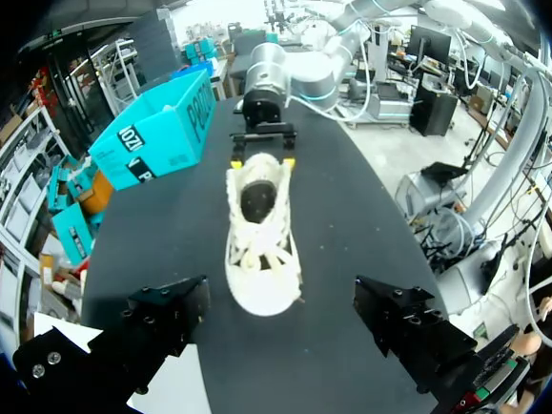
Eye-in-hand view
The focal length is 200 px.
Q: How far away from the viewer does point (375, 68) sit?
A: Approximately 158.0 cm
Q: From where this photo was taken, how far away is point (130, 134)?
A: Approximately 33.9 cm
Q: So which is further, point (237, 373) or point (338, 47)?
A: Point (338, 47)
